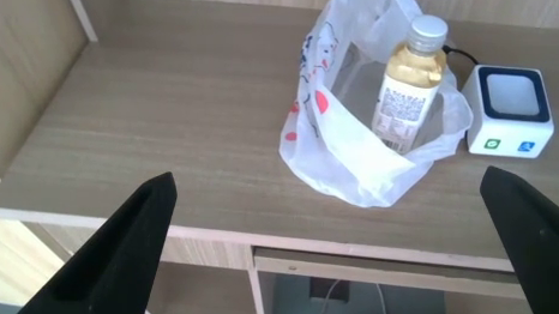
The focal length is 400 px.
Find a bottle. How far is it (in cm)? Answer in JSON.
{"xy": [416, 61], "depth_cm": 41.5}
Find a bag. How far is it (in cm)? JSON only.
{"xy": [334, 152], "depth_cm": 45.5}
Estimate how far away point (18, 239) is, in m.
0.63
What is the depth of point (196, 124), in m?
0.55
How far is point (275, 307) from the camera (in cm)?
111.7
